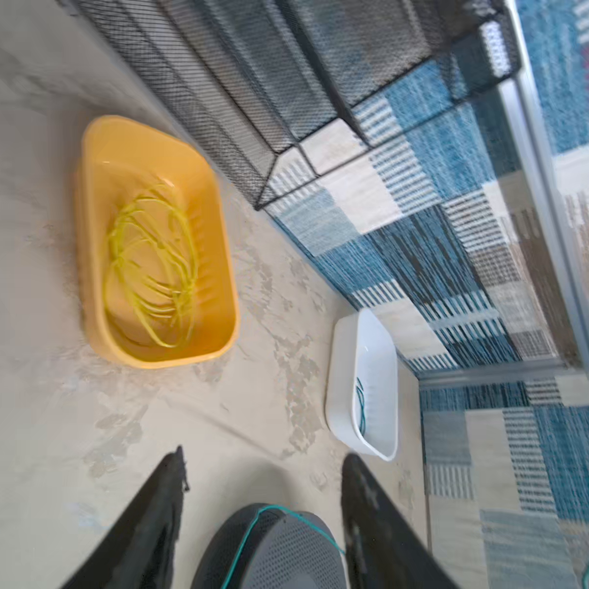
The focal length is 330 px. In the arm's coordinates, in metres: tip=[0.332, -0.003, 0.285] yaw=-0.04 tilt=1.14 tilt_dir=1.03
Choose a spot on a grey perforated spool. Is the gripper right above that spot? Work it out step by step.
Grey perforated spool: pixel (287, 559)
Spot straight below the gripper: (9, 467)
Error right in the image ≈ 0.260 m
Error up in the image ≈ -0.086 m
Image right, in the arm's axes = (cos(yaw), sin(yaw)) = (cos(-0.04), sin(-0.04)) = (0.999, -0.040)
Image up, in the arm's axes = (-sin(yaw), cos(yaw)) = (0.040, 0.999)
Move = error right × image right + error up × image up = 0.260 × (0.999, -0.040) + (-0.086) × (0.040, 0.999) = (0.256, -0.096) m
Target = tip + move = (0.332, -0.003) + (0.256, -0.096) = (0.588, -0.099) m
Distance to move = √(0.256² + (-0.096)²) = 0.273 m
Lined up (within 0.02 m)? 0.273 ≥ 0.02, so no
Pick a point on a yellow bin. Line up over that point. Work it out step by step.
Yellow bin: pixel (133, 158)
Spot straight below the gripper: (9, 467)
Error right in the image ≈ 0.029 m
Error up in the image ≈ 0.305 m
Image right, in the arm's axes = (cos(yaw), sin(yaw)) = (cos(-0.04), sin(-0.04)) = (0.999, -0.040)
Image up, in the arm's axes = (-sin(yaw), cos(yaw)) = (0.040, 0.999)
Move = error right × image right + error up × image up = 0.029 × (0.999, -0.040) + 0.305 × (0.040, 0.999) = (0.041, 0.304) m
Target = tip + move = (0.332, -0.003) + (0.041, 0.304) = (0.373, 0.301) m
Distance to move = √(0.041² + 0.304²) = 0.307 m
Lined up to begin with (within 0.02 m)? 0.307 ≥ 0.02, so no
